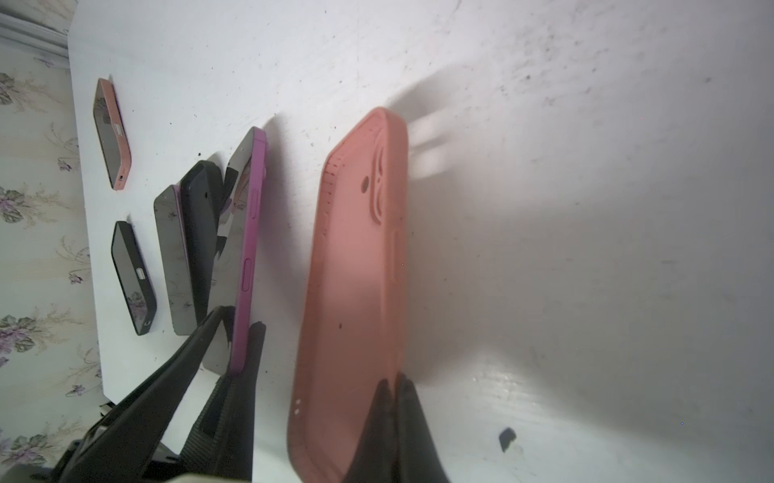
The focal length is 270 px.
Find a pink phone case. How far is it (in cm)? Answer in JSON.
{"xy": [259, 136], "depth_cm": 18.4}
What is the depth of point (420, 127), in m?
0.13
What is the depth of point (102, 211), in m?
0.48
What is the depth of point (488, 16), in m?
0.11
